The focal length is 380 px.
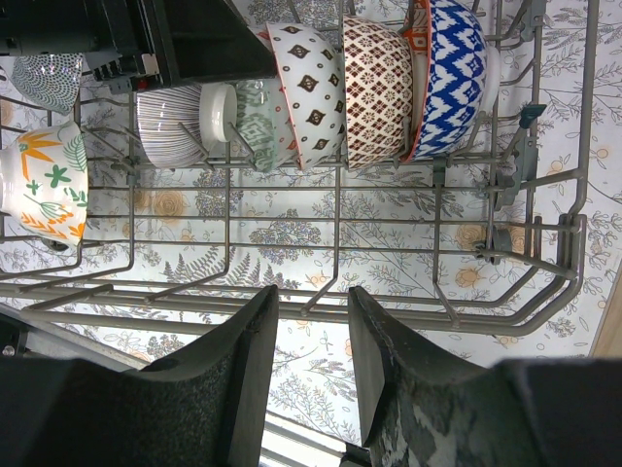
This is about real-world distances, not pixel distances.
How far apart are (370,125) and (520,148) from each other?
117 mm

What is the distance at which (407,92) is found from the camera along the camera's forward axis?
25.4 cm

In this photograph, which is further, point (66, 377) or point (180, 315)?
point (180, 315)

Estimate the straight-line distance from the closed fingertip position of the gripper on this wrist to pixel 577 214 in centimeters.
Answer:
15.5

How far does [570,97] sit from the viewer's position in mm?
336

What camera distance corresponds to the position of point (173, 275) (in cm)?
42.7

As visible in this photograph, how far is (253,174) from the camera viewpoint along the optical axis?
15.78 inches

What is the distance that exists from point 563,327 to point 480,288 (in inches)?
3.14

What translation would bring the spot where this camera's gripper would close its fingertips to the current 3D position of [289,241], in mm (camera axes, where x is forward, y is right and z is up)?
(247, -26, 15)

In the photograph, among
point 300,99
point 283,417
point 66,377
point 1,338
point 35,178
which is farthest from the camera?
point 1,338

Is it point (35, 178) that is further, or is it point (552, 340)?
point (552, 340)

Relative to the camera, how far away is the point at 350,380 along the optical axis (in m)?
0.39

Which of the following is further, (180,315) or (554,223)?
(180,315)

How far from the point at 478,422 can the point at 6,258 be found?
59.9 cm

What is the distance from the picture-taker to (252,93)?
288mm

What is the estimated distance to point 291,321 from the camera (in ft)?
1.31

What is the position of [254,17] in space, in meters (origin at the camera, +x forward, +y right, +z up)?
(0.394, -0.063, 0.230)

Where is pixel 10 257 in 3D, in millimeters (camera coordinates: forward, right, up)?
(475, -385, -24)

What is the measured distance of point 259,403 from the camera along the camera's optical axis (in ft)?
0.33

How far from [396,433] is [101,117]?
1.601 feet

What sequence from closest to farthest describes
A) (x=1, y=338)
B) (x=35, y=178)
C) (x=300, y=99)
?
1. (x=300, y=99)
2. (x=35, y=178)
3. (x=1, y=338)

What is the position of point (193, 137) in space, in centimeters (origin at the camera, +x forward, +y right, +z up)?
(31.3, -10.0, 8.3)

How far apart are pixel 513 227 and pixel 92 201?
45.7 cm

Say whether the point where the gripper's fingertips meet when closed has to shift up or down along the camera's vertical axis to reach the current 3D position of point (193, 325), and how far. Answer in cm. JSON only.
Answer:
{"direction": "down", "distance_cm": 2.7}

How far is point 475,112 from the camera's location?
0.791ft

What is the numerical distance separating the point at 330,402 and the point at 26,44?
1.220ft

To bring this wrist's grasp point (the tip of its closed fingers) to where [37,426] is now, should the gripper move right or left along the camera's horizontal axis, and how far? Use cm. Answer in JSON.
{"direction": "left", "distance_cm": 2.2}
